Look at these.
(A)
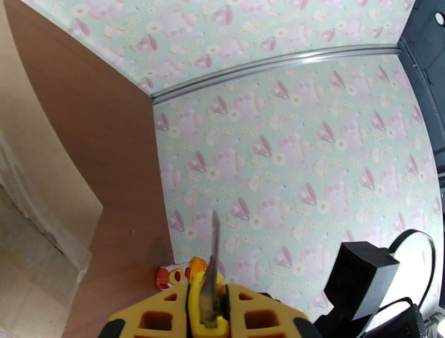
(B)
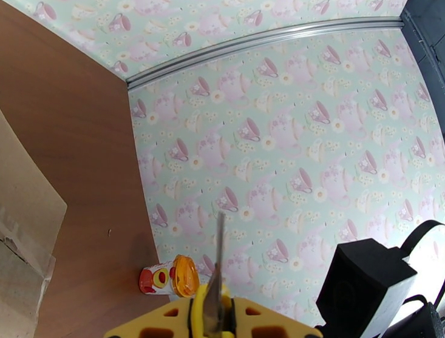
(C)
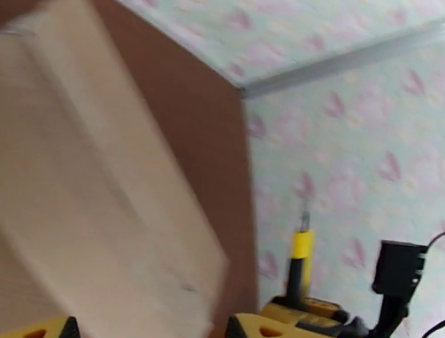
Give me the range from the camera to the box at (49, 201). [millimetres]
163 mm

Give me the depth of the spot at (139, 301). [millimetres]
203 mm

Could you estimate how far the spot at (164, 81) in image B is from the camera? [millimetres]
730 mm

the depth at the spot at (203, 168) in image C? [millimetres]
622 mm

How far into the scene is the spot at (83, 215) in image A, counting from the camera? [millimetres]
156 mm

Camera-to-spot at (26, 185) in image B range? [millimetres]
130 mm

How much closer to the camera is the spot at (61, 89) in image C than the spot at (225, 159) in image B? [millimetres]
503 mm

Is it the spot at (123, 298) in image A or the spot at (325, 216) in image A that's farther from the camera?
The spot at (325, 216) in image A

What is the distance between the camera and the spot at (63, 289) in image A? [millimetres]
112 mm

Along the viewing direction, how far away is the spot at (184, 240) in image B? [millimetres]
676 mm

